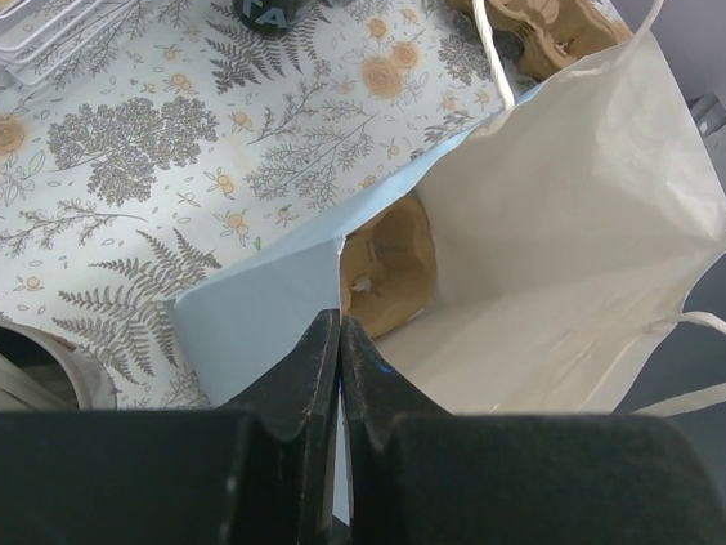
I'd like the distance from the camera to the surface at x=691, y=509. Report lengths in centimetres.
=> 3.1 cm
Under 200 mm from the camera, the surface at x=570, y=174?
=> No
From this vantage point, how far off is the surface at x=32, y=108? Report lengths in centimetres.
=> 37.7 cm
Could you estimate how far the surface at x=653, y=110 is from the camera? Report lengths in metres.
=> 0.271 m
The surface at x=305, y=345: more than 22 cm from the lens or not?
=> No
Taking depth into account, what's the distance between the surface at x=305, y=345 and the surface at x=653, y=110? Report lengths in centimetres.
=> 25.3 cm
